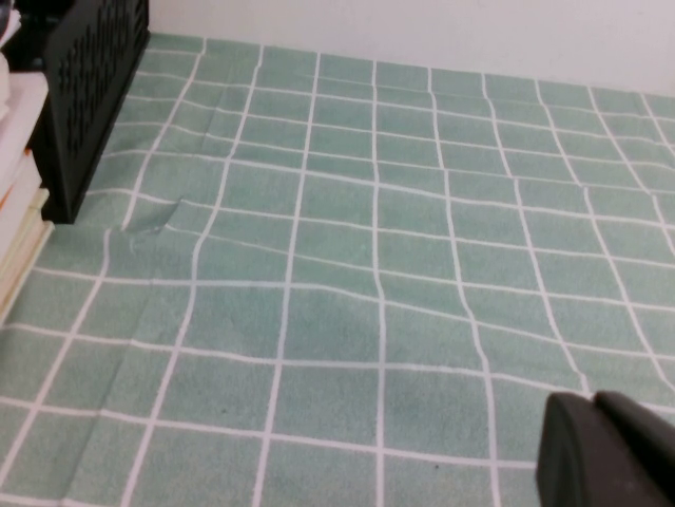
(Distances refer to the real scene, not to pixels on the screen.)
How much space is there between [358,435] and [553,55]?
0.38 meters

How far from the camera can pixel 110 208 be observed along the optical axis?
336 mm

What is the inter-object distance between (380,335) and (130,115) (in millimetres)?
224

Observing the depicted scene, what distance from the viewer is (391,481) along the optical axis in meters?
0.25

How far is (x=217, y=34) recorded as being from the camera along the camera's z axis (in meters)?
0.50

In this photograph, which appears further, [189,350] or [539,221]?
[539,221]

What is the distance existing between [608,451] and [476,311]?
23.2cm

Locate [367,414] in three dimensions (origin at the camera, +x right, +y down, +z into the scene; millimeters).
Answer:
(16, 64, 265)

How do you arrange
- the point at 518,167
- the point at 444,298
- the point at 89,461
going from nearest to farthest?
the point at 89,461 < the point at 444,298 < the point at 518,167

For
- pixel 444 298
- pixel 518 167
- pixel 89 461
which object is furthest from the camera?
pixel 518 167

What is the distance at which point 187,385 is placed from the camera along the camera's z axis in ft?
0.87

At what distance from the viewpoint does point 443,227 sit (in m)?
0.37

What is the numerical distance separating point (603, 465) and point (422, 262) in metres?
0.26

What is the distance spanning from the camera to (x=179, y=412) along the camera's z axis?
0.26 m

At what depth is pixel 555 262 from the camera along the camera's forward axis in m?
0.36

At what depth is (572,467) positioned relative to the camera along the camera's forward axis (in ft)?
0.30

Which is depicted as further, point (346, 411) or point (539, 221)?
point (539, 221)

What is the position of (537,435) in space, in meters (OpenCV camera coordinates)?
(0.087, 0.073, 0.269)

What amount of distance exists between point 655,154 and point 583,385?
0.24 meters

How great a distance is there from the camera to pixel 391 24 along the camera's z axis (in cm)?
49.3

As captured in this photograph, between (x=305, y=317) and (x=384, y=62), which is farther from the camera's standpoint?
(x=384, y=62)

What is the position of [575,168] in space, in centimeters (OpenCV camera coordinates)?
(16.6, -6.2, 43.2)

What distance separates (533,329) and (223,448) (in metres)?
0.16
